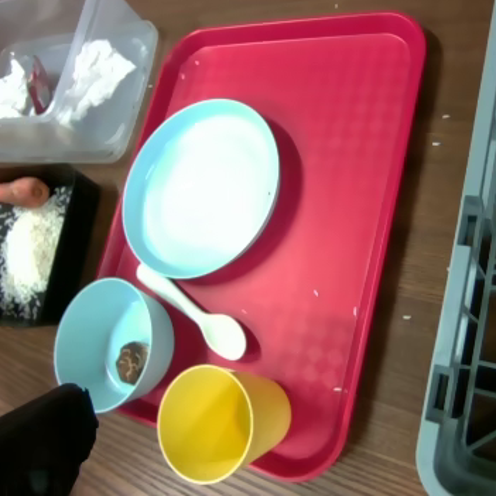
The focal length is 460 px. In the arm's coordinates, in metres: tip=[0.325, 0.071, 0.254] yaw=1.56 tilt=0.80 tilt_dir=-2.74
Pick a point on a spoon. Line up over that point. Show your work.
Spoon: at (221, 328)
Where the gripper would land: (423, 390)
Error right in the picture ≈ -0.183 m
Error up in the picture ≈ 0.047 m
Picture right, in the arm's axes = (cos(yaw), sin(yaw)) = (cos(1.56), sin(1.56)) = (0.011, 1.000)
Picture up, in the arm's axes = (-sin(yaw), cos(yaw)) = (-1.000, 0.011)
Move = error right × picture right + error up × picture up = -0.183 × (0.011, 1.000) + 0.047 × (-1.000, 0.011) = (-0.049, -0.182) m
Goal = tip + move = (0.325, 0.071) + (-0.049, -0.182) = (0.276, -0.111) m
Length of the move = √((-0.049)² + (-0.182)²) = 0.188 m
Lined up before moving (within 0.02 m)? 0.188 ≥ 0.02, so no
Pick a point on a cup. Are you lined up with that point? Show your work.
Cup: at (225, 416)
Where the gripper would land: (423, 390)
Error right in the picture ≈ -0.164 m
Error up in the picture ≈ -0.024 m
Picture right, in the arm's axes = (cos(yaw), sin(yaw)) = (cos(1.56), sin(1.56)) = (0.011, 1.000)
Picture up, in the arm's axes = (-sin(yaw), cos(yaw)) = (-1.000, 0.011)
Move = error right × picture right + error up × picture up = -0.164 × (0.011, 1.000) + (-0.024) × (-1.000, 0.011) = (0.022, -0.164) m
Goal = tip + move = (0.325, 0.071) + (0.022, -0.164) = (0.347, -0.093) m
Length of the move = √(0.022² + (-0.164)²) = 0.165 m
Lined up (within 0.02 m)? 0.165 ≥ 0.02, so no
